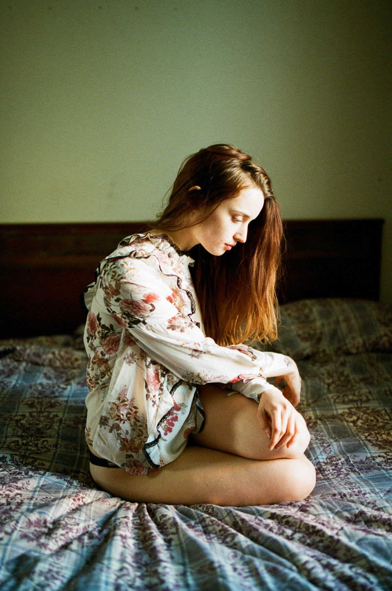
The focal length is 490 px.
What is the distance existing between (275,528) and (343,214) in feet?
6.16

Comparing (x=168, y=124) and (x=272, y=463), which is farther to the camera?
(x=168, y=124)

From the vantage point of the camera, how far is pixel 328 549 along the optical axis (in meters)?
0.82

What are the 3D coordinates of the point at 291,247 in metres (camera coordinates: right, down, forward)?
(0.46, -0.23, 2.36)

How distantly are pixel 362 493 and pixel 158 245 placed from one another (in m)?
0.70

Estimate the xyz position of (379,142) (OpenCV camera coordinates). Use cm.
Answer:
(90, -75, 242)

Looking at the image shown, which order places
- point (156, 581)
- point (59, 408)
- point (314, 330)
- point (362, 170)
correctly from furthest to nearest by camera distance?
point (362, 170)
point (314, 330)
point (59, 408)
point (156, 581)

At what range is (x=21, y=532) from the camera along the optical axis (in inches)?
33.5

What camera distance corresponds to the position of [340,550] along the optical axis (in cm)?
81

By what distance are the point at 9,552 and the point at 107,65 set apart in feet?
6.60

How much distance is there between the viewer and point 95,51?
2.19m

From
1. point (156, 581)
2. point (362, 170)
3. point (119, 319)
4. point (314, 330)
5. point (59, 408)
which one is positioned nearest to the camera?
point (156, 581)

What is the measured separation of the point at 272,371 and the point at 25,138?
170 cm

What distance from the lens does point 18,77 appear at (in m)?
2.18

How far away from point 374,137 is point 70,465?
2.07 metres

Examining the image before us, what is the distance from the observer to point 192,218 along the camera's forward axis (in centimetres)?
112

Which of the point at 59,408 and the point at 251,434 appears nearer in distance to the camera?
the point at 251,434

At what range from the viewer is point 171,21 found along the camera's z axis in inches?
86.6

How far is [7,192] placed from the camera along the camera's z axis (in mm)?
2271

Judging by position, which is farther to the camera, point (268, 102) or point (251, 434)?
point (268, 102)

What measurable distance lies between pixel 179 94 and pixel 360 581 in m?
2.06

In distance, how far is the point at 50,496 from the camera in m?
1.01

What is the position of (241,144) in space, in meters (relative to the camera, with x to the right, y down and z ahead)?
(0.22, -0.72, 2.34)
